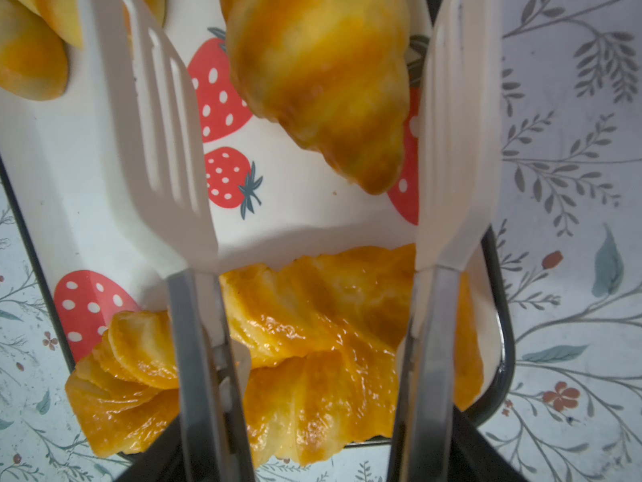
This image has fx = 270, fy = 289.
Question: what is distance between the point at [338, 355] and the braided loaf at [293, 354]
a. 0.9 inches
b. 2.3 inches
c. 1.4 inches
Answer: a

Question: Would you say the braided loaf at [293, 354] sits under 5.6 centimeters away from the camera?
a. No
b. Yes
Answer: a

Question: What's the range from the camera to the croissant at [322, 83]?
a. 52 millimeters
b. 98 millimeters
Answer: b

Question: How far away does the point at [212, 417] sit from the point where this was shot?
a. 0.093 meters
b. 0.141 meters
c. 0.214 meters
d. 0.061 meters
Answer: d

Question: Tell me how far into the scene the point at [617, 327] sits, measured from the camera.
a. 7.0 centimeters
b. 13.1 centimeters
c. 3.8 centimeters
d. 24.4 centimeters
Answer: b

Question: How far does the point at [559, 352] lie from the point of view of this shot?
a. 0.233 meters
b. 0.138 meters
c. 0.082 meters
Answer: b

